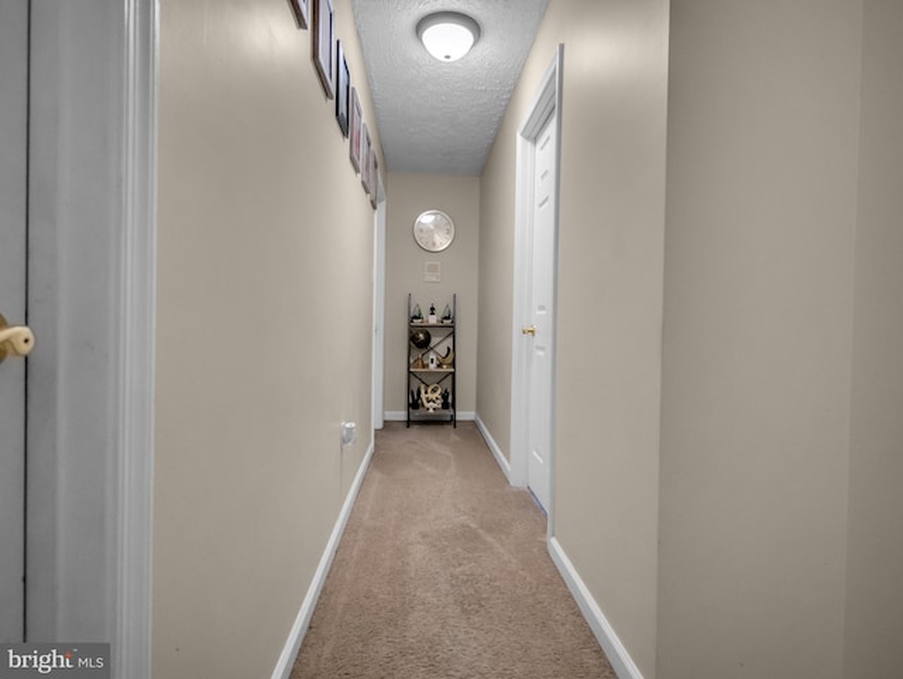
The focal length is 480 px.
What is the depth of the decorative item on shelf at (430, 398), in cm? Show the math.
Endpoints: (431, 384), (431, 412)
Actual span ~ 27.4 cm
Span in the image = 412 - 384 = 28 px
Depth = focal length * actual span / span in the image = 480 * 27.4 / 28 = 469.7 cm
